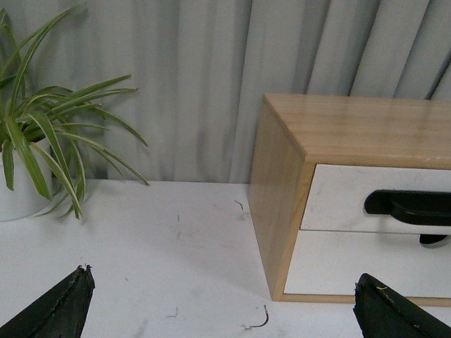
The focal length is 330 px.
Q: Which is closer to the gripper's fingertips, the drawer at (340, 188) or the handle at (424, 208)?
A: the drawer
